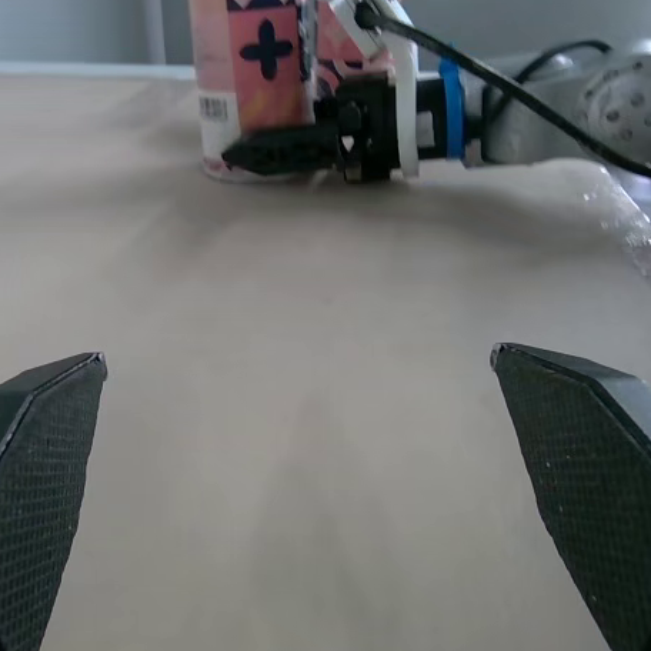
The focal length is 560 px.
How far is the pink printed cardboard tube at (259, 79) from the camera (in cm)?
34.4
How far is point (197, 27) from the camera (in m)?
0.330
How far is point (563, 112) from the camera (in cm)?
29.5
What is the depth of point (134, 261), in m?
0.276
